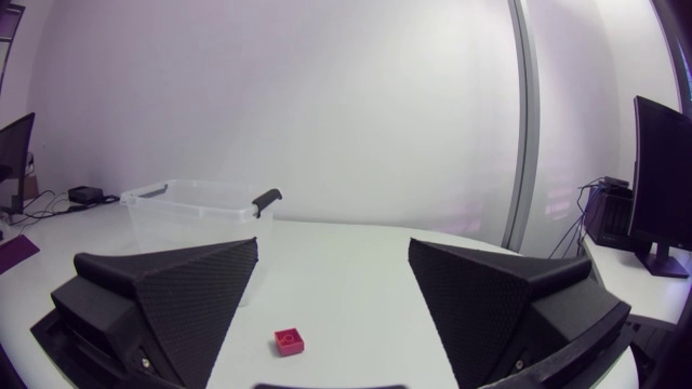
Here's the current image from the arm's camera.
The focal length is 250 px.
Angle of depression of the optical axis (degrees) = 13
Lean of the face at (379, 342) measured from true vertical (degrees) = 90
